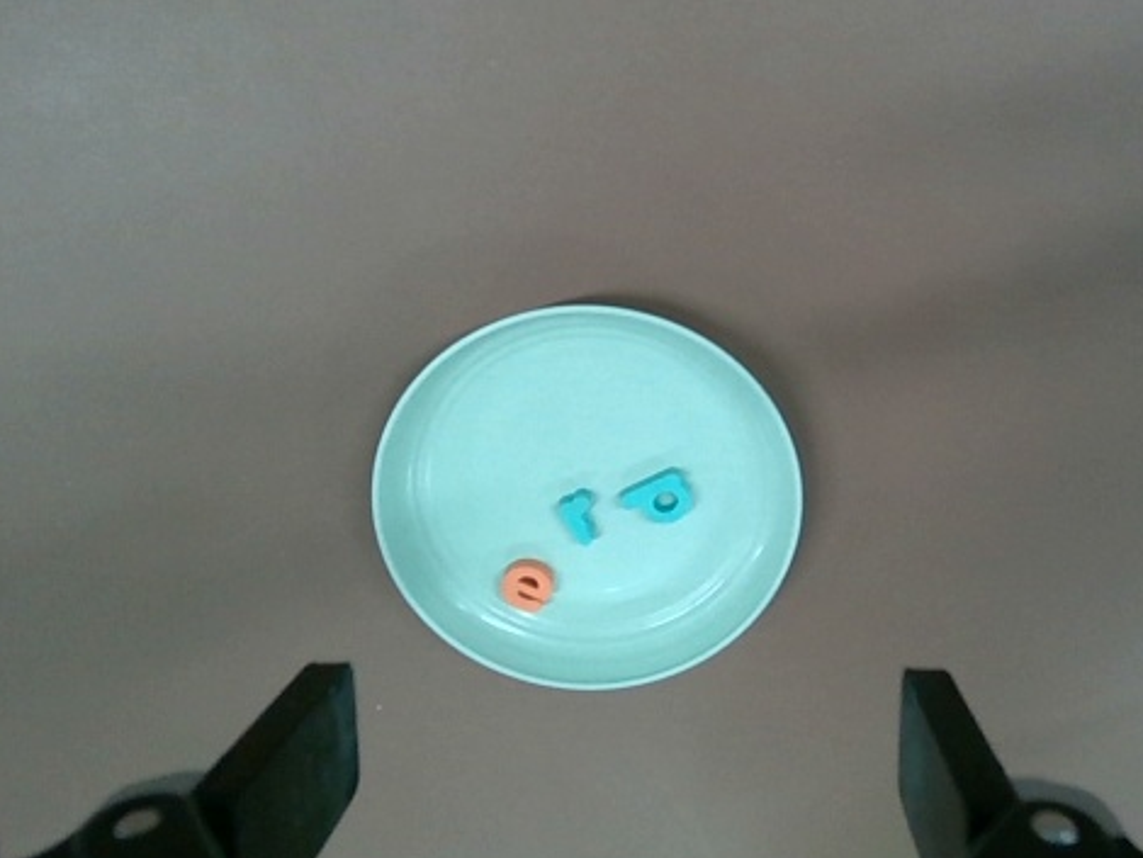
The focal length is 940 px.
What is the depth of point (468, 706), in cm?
49.6
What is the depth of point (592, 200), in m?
0.415
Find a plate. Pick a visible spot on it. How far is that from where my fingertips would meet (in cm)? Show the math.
Where the fingertips would meet: pixel (637, 691), depth ≈ 16.4 cm
Plate: pixel (587, 472), depth ≈ 45.2 cm
Ahead = object depth − fingertip depth = 45.2 − 16.4 = 28.8 cm
Right of the fingertips ≈ -4.3 cm
Down from the fingertips ≈ 0.0 cm
Total distance = √(ahead² + right² + down²) = √(28.8² + (-4.3)² + 0.0²) = 29.1 cm
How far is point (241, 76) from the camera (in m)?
0.393
